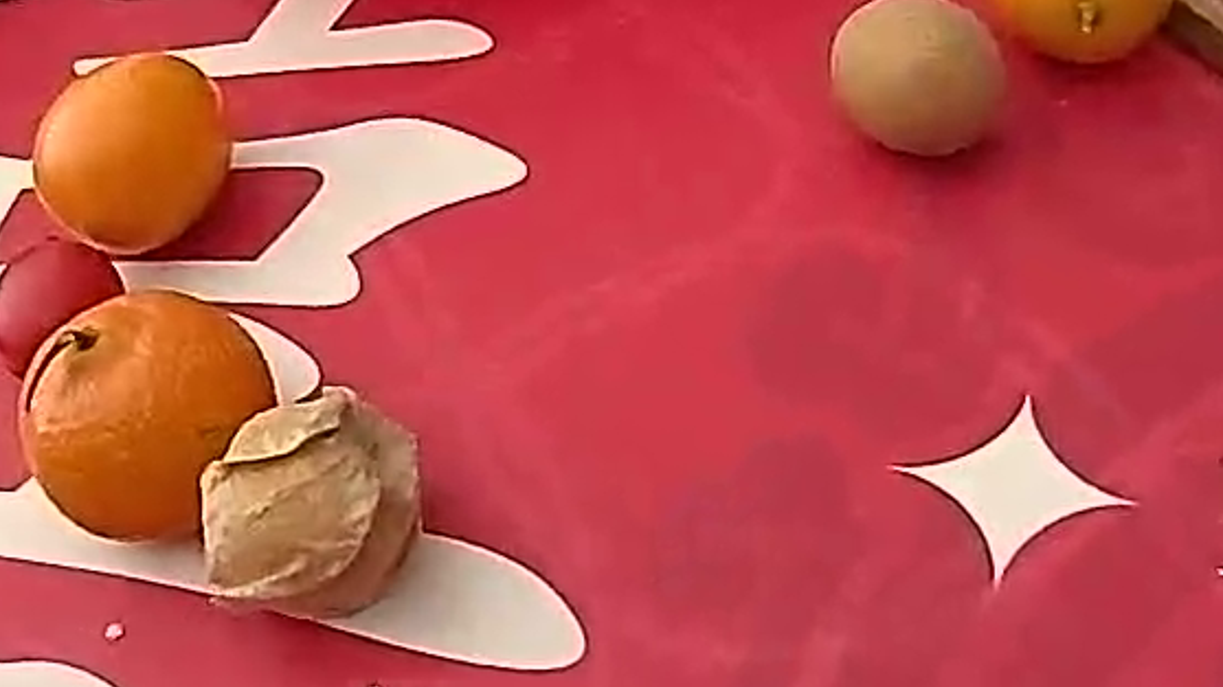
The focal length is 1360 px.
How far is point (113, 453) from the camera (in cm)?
17.1
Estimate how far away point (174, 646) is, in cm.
18.0
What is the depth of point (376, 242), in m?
0.221
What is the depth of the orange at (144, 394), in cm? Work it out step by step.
Actual size ≈ 3.4 cm
Edge pixels: (72, 520), (198, 302)
Size in pixels = √((198 − 72)² + (520 − 302)²) = 252 px
Depth = focal length × actual size / size in pixels = 1360 × 3.4 / 252 = 18.3 cm
